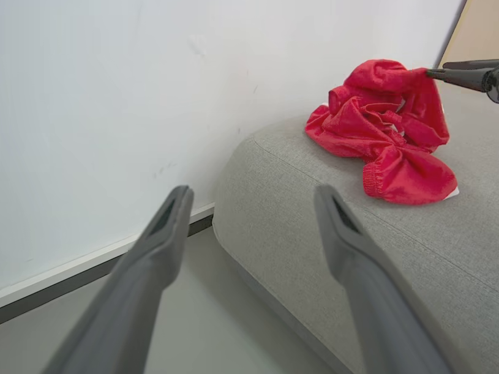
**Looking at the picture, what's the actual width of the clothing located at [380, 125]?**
20.6 centimetres

